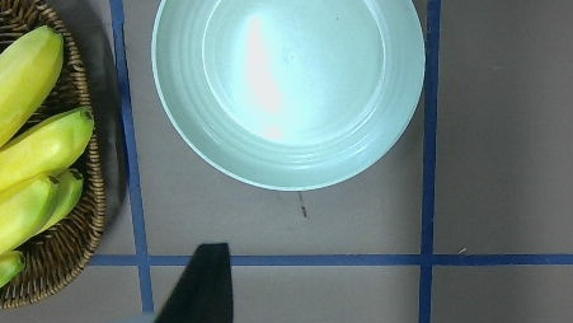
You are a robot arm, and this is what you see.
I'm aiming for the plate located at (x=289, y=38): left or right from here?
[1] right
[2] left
[2]
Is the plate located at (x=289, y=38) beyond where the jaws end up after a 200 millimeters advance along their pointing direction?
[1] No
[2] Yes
[2]
